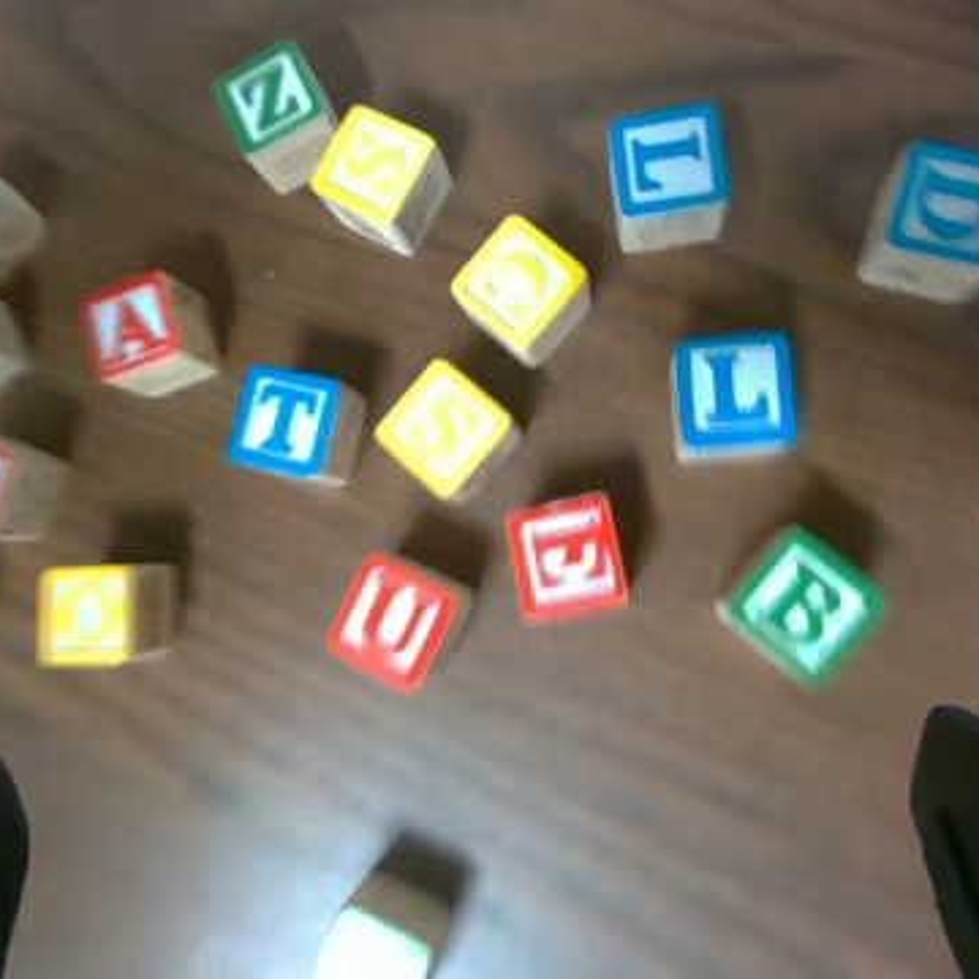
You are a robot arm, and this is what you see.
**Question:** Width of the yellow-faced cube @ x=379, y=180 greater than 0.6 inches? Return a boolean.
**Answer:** True

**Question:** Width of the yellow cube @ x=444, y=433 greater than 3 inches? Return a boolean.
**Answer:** False

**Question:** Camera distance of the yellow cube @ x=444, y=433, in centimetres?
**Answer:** Approx. 25.5 centimetres

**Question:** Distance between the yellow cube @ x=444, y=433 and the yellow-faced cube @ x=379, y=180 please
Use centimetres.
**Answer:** Approx. 8.0 centimetres

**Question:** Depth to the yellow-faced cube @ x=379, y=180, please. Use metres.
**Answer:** Approx. 0.266 metres

